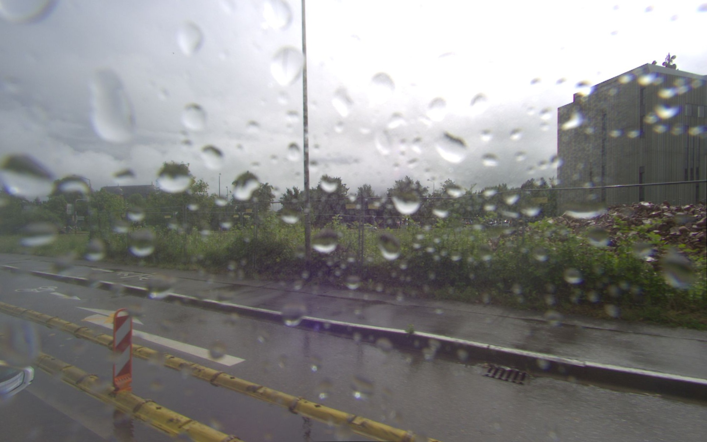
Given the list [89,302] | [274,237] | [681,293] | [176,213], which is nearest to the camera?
[681,293]

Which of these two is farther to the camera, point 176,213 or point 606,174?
point 606,174

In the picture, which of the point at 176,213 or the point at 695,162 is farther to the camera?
the point at 695,162

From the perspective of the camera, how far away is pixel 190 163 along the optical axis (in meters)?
24.8

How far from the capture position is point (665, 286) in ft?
18.3

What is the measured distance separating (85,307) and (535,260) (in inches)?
332

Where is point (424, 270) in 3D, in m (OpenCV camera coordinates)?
(1.54, 0.90, 7.85)

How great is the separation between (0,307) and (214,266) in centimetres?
513

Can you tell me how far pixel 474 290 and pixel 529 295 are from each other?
925 millimetres

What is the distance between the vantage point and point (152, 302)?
24.2ft

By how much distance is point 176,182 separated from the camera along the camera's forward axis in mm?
22933

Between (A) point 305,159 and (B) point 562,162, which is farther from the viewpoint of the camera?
(B) point 562,162

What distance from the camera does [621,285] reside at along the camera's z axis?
19.2 ft

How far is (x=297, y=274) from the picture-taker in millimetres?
9468

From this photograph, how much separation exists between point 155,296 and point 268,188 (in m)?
56.1

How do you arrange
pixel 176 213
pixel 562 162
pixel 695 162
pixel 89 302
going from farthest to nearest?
pixel 562 162, pixel 695 162, pixel 176 213, pixel 89 302

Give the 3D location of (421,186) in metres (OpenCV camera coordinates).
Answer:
(12.96, -7.52, 69.00)

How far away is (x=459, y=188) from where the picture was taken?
2914 inches

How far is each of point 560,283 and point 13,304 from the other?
32.4 ft

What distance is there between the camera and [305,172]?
28.5 ft

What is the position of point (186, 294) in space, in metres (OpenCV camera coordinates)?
(-3.60, 1.38, 7.76)

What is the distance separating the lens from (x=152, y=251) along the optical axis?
1330 centimetres

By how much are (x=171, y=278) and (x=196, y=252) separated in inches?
97.0
